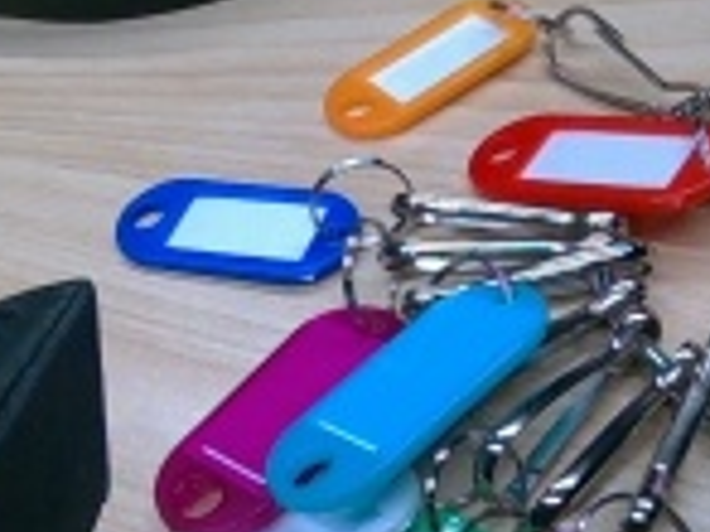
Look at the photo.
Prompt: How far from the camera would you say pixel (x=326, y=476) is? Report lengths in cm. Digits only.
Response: 13.9

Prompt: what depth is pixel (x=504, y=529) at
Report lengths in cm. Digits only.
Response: 13.7

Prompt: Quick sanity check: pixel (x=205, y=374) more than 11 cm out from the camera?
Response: yes

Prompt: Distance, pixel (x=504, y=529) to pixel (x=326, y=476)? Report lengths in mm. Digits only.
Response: 24

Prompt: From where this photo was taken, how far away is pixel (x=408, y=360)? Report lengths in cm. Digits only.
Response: 14.9

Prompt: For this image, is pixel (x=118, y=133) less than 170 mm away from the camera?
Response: no

